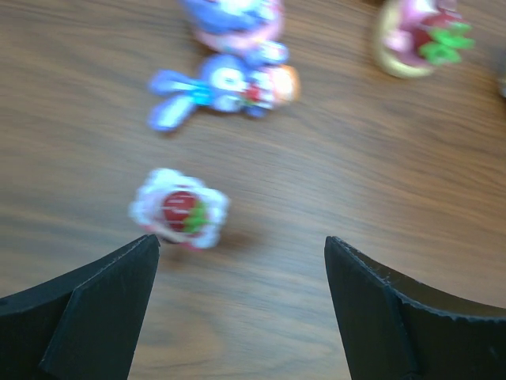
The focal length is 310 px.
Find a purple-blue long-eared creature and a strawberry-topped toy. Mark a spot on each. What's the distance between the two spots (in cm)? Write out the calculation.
Purple-blue long-eared creature: pixel (231, 85), depth: about 19.3 cm
Strawberry-topped toy: pixel (421, 35), depth: about 20.1 cm
Gap in the image plane: about 12.9 cm
Depth gap = 20.1 - 19.3 = 0.8 cm
Distance = sqrt(gap in the image plane^2 + depth gap^2) = sqrt(12.9^2 + 0.8^2) = 12.9 cm
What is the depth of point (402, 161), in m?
0.247
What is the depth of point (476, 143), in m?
0.259
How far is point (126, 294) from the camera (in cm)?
11.1
